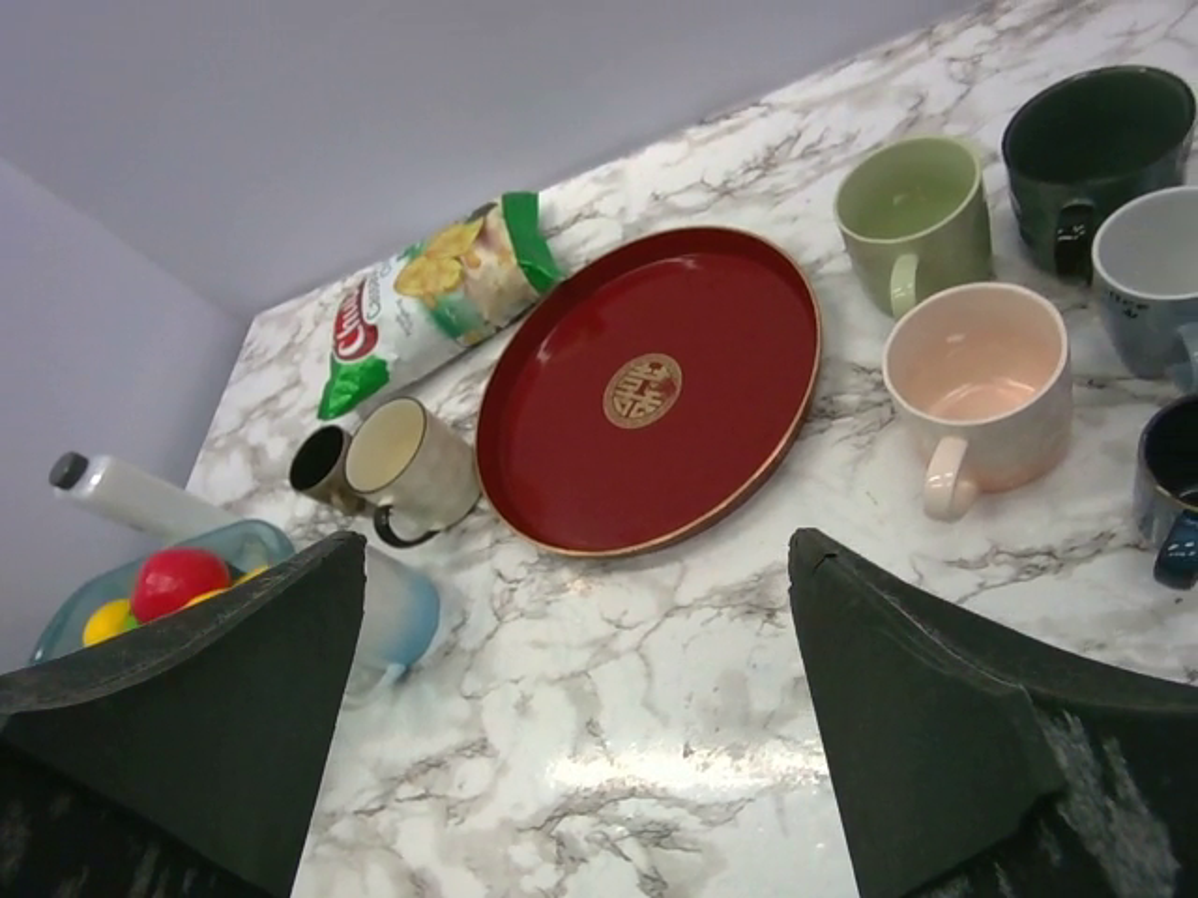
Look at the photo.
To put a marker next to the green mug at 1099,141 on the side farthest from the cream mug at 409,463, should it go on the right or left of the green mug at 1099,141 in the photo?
Right
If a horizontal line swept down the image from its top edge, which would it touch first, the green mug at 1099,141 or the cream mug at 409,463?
The green mug
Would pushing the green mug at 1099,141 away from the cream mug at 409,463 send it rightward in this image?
Yes
